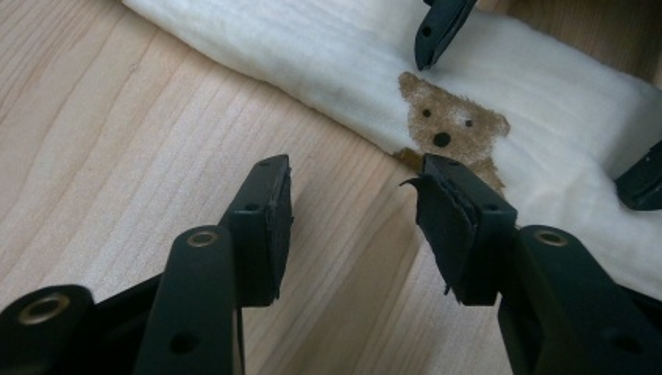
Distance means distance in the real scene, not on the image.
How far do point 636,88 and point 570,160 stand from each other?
0.06 metres

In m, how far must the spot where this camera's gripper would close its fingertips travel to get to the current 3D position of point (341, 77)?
0.05

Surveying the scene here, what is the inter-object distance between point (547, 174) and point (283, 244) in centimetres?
8.3

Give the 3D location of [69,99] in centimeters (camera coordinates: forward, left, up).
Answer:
(12.0, 9.3, 3.1)

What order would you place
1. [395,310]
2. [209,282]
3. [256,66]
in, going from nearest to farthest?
[209,282] → [395,310] → [256,66]

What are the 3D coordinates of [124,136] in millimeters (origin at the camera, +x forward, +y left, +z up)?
(117, 71, 17)

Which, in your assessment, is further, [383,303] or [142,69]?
[142,69]

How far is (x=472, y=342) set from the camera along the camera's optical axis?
0.334 feet

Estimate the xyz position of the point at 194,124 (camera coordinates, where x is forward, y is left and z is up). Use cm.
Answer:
(12.0, 4.8, 2.2)

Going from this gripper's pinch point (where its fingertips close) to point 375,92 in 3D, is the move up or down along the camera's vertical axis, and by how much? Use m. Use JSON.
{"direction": "up", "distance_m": 0.040}

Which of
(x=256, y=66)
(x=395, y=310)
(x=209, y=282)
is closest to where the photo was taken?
(x=209, y=282)

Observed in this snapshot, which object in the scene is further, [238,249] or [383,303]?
[383,303]

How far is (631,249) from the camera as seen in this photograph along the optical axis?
0.330 ft

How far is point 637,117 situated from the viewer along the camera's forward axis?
12.5 centimetres

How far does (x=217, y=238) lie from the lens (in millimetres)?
71

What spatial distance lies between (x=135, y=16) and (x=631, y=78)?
198 mm

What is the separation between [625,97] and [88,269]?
196 millimetres

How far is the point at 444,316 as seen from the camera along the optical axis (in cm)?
10.4

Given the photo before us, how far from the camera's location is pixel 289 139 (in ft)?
0.39

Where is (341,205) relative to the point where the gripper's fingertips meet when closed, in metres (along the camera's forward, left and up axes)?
(0.001, 0.007, 0.000)

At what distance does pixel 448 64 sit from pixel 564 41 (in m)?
0.06

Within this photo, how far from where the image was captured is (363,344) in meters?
0.10

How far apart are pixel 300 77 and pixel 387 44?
37 millimetres

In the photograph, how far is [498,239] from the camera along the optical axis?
0.07 meters

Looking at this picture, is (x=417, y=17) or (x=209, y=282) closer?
(x=209, y=282)

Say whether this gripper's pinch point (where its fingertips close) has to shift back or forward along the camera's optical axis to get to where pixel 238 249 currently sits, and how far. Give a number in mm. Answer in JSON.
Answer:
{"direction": "back", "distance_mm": 38}

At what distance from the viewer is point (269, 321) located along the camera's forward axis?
0.331ft
